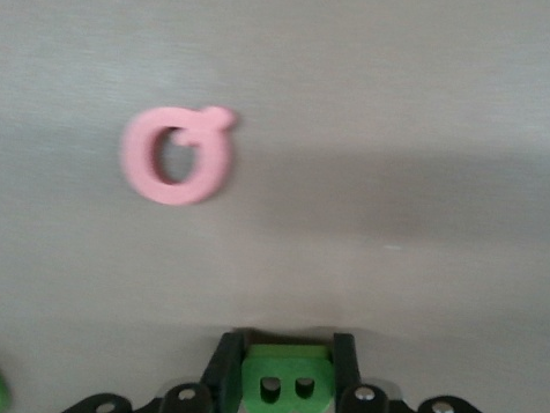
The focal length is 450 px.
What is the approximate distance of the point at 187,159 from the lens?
0.156 metres

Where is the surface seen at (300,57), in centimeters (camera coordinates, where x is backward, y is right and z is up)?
(-14.8, 0.9, 4.9)

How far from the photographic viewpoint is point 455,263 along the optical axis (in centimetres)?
15.3

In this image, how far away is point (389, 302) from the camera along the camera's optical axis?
0.516 feet

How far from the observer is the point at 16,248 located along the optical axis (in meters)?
0.167

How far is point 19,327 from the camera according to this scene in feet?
0.564

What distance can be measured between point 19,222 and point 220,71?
0.089 m

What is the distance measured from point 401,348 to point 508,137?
3.29 inches

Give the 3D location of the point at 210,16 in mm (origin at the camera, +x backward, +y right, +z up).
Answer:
(-149, -21, 62)

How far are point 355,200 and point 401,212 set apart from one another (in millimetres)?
17

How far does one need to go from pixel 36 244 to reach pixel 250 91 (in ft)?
0.307

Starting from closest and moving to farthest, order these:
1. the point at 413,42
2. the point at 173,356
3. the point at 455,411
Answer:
the point at 455,411
the point at 413,42
the point at 173,356

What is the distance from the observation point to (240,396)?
0.154 metres

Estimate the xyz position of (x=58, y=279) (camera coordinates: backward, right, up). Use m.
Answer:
(-0.168, -0.077, -0.026)

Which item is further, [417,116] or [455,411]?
[417,116]

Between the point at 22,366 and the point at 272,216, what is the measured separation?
11.0 centimetres

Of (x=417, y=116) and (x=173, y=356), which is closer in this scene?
(x=417, y=116)

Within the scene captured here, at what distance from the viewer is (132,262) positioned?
0.538ft

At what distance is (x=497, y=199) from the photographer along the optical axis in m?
0.148

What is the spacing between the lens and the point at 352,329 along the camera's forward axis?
160 millimetres

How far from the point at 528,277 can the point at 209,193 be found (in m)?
0.116

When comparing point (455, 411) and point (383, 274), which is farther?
point (383, 274)

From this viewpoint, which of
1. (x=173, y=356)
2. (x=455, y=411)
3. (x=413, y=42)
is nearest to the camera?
(x=455, y=411)
